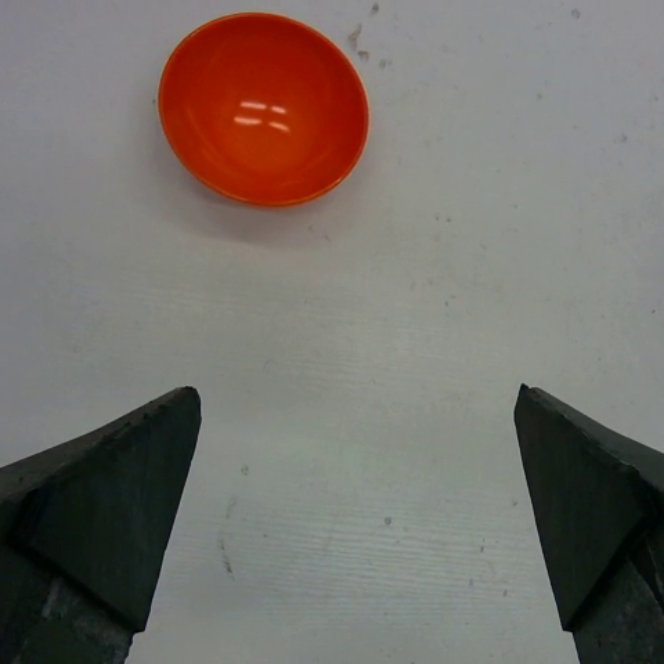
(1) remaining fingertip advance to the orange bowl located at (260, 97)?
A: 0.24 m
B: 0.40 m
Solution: A
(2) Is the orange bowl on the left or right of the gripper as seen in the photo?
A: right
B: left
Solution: B
